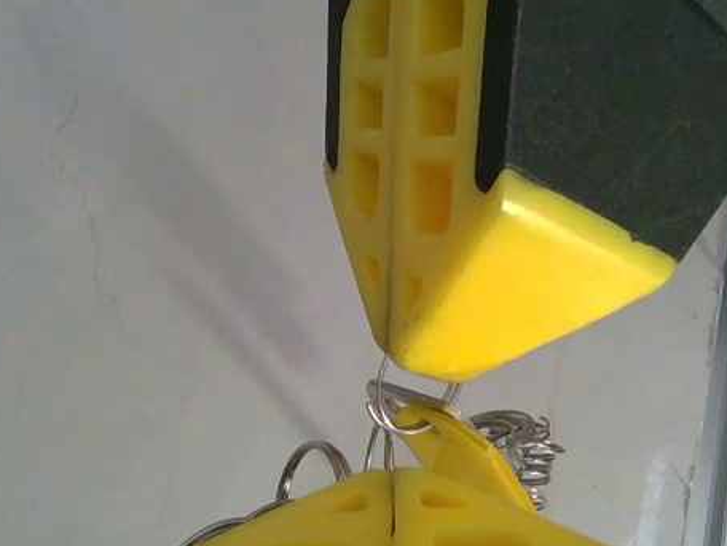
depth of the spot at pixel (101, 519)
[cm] 31.8 cm
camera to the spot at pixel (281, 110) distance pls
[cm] 48.1 cm
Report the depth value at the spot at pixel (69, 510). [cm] 32.0 cm
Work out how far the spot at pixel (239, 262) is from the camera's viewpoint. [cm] 40.4 cm
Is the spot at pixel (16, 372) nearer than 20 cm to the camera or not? No
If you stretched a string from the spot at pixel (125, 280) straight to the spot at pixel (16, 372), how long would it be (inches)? 3.1 in
